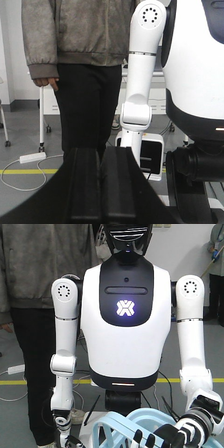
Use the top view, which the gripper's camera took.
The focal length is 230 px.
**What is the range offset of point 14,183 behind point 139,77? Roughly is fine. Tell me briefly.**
It's 106 cm deeper.

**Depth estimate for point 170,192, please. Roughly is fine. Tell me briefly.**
It's 102 cm away.

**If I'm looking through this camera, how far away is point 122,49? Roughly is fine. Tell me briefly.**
110 cm from the camera.

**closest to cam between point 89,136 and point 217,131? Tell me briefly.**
It's point 217,131.

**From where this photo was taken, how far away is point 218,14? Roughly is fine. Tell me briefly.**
I'd estimate 59 cm.

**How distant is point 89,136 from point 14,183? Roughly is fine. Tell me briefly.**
Roughly 103 cm.

